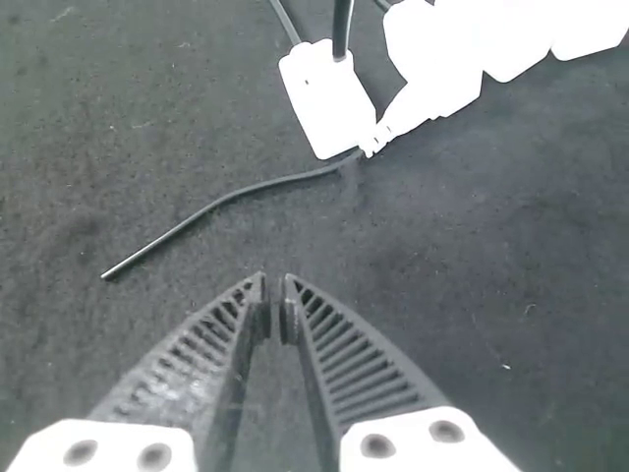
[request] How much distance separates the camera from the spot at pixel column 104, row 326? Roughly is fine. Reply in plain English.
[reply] The spot at pixel column 104, row 326 appears at a camera distance of 19 centimeters.
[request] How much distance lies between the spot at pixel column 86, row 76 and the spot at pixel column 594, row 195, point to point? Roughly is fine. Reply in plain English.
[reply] Measured point to point, the spot at pixel column 86, row 76 and the spot at pixel column 594, row 195 are 25 centimeters apart.
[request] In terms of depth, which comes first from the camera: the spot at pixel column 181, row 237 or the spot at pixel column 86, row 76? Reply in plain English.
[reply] Looking at the spot at pixel column 181, row 237 and the spot at pixel column 86, row 76, what sits nearer the lens is the spot at pixel column 181, row 237.
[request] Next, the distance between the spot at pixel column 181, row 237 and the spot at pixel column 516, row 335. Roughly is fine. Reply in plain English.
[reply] The 3D distance between the spot at pixel column 181, row 237 and the spot at pixel column 516, row 335 comes to 14 centimeters.
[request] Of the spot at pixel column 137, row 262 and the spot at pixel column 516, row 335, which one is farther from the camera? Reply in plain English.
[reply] Comparing the spot at pixel column 137, row 262 and the spot at pixel column 516, row 335, the more distant object is the spot at pixel column 137, row 262.
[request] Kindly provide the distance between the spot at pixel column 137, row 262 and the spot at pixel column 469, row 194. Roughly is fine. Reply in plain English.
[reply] From the spot at pixel column 137, row 262 to the spot at pixel column 469, row 194 it is 14 centimeters.
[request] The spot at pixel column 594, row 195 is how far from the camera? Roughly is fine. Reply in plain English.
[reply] The spot at pixel column 594, row 195 has a depth from the camera of 18 centimeters.
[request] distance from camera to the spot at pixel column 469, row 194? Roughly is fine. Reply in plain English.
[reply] Looking through the camera, the spot at pixel column 469, row 194 is about 18 centimeters away.
